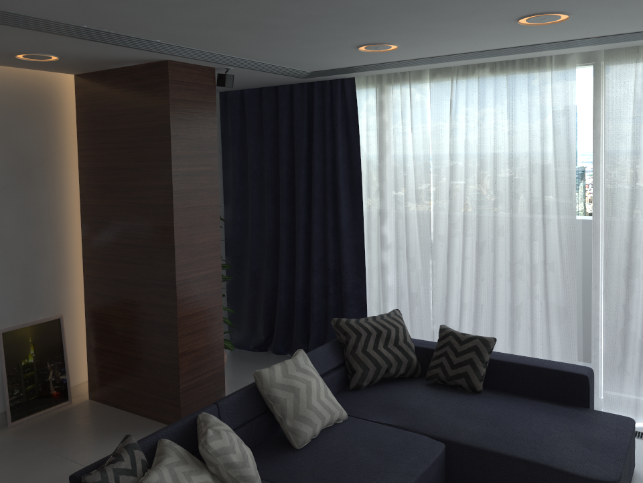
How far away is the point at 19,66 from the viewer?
4032mm

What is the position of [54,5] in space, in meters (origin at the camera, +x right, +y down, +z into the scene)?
(-1.16, -1.03, 2.50)

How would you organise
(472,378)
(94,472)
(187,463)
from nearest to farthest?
(94,472), (187,463), (472,378)

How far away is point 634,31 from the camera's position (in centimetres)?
332

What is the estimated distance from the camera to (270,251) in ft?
18.7

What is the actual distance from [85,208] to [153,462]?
2.56 m

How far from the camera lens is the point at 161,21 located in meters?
2.83

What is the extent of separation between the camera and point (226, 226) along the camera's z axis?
19.6 feet

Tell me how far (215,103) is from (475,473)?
9.69 ft

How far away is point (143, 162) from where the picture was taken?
415 centimetres

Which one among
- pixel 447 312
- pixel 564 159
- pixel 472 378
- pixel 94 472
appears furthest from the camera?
pixel 447 312

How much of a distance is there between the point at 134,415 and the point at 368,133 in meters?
2.89

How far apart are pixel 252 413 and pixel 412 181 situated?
95.4 inches

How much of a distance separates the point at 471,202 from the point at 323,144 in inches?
55.6

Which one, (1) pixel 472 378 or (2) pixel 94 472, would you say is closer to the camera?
(2) pixel 94 472

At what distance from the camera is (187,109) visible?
13.4ft

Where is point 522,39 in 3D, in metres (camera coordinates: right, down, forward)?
(1.22, -1.21, 3.49)

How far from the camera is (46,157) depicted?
14.7 ft

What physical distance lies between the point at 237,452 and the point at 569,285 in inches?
108

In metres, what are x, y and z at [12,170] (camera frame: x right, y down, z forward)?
(-2.24, -0.51, 4.26)

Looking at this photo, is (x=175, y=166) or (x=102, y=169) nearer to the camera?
(x=175, y=166)

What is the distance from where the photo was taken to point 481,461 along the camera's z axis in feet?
10.7

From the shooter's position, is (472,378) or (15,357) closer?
(472,378)
